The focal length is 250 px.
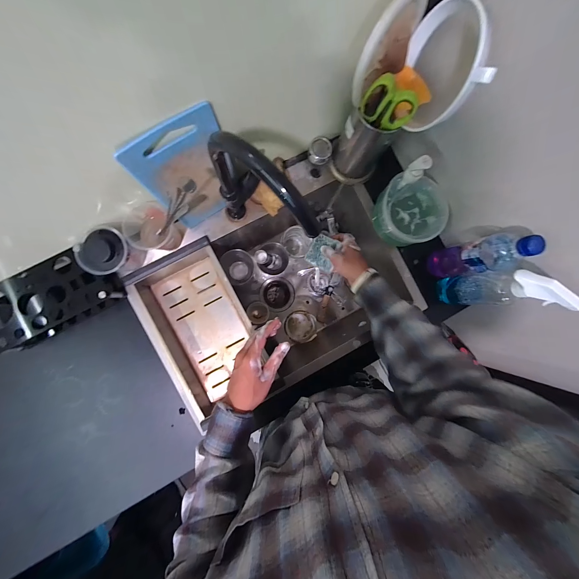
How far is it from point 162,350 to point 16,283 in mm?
308

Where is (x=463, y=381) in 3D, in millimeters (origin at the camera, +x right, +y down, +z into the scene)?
(245, 129, 345)

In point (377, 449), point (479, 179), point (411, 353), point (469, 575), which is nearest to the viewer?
point (469, 575)

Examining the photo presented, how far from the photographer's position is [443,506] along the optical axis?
0.20 m

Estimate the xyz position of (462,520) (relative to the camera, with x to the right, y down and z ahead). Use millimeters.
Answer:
(130, 173, 184)

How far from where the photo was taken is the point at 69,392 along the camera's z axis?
570 mm

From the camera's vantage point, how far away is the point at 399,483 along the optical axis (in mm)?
214

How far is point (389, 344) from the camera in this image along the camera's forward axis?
1.486ft

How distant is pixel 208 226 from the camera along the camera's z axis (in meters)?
0.58

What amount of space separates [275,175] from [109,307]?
21.43 inches

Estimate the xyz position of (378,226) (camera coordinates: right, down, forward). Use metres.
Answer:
(0.205, -0.145, 0.563)

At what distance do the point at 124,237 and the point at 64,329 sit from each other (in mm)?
280

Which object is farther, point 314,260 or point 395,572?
point 314,260

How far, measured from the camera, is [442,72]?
40.0 centimetres

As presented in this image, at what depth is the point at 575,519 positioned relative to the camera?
166mm

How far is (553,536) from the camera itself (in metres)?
0.16

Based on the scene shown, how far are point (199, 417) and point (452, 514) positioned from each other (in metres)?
0.48

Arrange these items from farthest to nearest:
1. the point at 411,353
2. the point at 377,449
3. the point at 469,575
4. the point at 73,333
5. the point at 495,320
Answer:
the point at 495,320, the point at 73,333, the point at 411,353, the point at 377,449, the point at 469,575

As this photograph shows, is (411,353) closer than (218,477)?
No

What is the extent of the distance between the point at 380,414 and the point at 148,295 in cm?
53.9

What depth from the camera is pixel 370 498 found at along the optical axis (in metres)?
0.22

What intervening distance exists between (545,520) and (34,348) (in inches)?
31.39

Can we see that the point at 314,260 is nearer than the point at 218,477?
No
